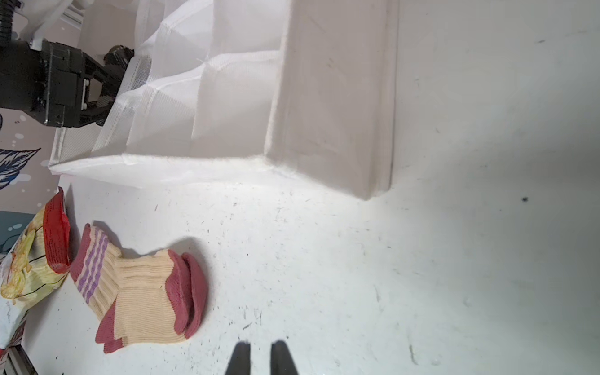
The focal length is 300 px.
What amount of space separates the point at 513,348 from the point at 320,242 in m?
0.11

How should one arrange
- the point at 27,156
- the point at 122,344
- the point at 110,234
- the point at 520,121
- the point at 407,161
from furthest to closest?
the point at 27,156 > the point at 110,234 > the point at 122,344 > the point at 407,161 > the point at 520,121

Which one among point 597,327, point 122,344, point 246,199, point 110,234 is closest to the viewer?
point 597,327

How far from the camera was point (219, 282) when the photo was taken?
0.849 ft

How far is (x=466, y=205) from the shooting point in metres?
0.17

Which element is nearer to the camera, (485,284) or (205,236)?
(485,284)

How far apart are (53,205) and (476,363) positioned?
639 mm

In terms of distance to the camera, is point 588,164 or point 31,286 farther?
point 31,286

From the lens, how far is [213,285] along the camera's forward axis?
263 mm

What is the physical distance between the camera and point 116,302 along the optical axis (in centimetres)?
32.9

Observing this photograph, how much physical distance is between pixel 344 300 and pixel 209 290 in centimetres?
13.0

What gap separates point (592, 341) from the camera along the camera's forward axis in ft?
0.45

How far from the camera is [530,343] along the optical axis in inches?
5.82

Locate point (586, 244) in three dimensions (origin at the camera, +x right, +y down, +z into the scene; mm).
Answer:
(118, 22, 145)

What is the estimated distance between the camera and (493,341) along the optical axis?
15.4 centimetres

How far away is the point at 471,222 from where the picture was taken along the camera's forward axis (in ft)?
0.55

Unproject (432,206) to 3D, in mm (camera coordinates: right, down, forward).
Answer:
(71, 10, 179)

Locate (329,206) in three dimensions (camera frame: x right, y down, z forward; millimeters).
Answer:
(19, 12, 213)

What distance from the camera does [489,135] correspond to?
0.17 m

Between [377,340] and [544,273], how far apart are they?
8.5 centimetres

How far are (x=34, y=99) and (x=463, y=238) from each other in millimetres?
338

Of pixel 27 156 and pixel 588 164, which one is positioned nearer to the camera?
pixel 588 164

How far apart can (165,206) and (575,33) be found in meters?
0.34
